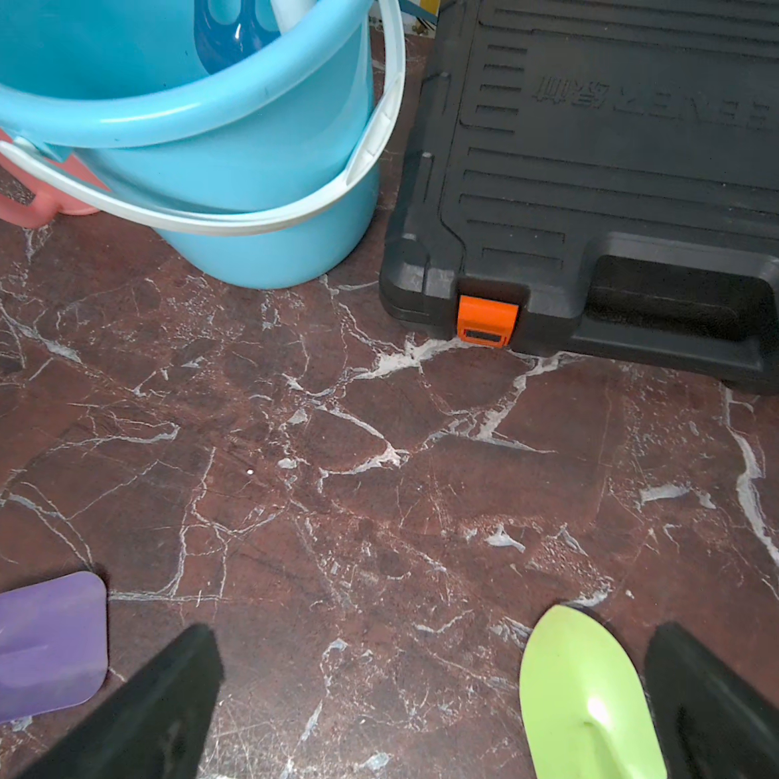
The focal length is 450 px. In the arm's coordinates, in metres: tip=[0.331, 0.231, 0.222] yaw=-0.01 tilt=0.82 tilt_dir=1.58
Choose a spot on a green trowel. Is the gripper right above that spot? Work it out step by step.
Green trowel: pixel (585, 711)
Spot straight below the gripper: (438, 596)
Gap right in the image: about 0.089 m
Gap up in the image: about -0.057 m
Image right, in the arm's axes = (cos(yaw), sin(yaw)) = (cos(-0.01), sin(-0.01)) = (1.000, -0.010)
Image up, in the arm's axes = (-sin(yaw), cos(yaw)) = (0.010, 1.000)
Move = gap right * image right + gap up * image up = 0.089 * (1.000, -0.010) + (-0.057) * (0.010, 1.000) = (0.088, -0.058) m
New position = tip + move = (0.331, 0.231) + (0.088, -0.058) = (0.419, 0.173) m
Distance to move = sqrt(0.088^2 + (-0.058)^2) = 0.105 m
Lined up (within 0.02 m)? 0.105 >= 0.02, so no
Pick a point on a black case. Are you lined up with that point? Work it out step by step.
Black case: pixel (683, 175)
Spot straight below the gripper: (438, 596)
Gap right in the image: about 0.154 m
Gap up in the image: about 0.235 m
Image right, in the arm's axes = (cos(yaw), sin(yaw)) = (cos(-0.01), sin(-0.01)) = (1.000, -0.010)
Image up, in the arm's axes = (-sin(yaw), cos(yaw)) = (0.010, 1.000)
Move = gap right * image right + gap up * image up = 0.154 * (1.000, -0.010) + 0.235 * (0.010, 1.000) = (0.156, 0.233) m
New position = tip + move = (0.331, 0.231) + (0.156, 0.233) = (0.487, 0.464) m
Distance to move = sqrt(0.156^2 + 0.233^2) = 0.280 m
Lined up (within 0.02 m)? 0.280 >= 0.02, so no
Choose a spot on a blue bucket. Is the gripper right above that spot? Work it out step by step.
Blue bucket: pixel (236, 158)
Spot straight below the gripper: (438, 596)
Gap right in the image: about -0.097 m
Gap up in the image: about 0.185 m
Image right, in the arm's axes = (cos(yaw), sin(yaw)) = (cos(-0.01), sin(-0.01)) = (1.000, -0.010)
Image up, in the arm's axes = (-sin(yaw), cos(yaw)) = (0.010, 1.000)
Move = gap right * image right + gap up * image up = -0.097 * (1.000, -0.010) + 0.185 * (0.010, 1.000) = (-0.095, 0.186) m
New position = tip + move = (0.331, 0.231) + (-0.095, 0.186) = (0.236, 0.417) m
Distance to move = sqrt((-0.095)^2 + 0.186^2) = 0.209 m
Lined up (within 0.02 m)? 0.209 >= 0.02, so no
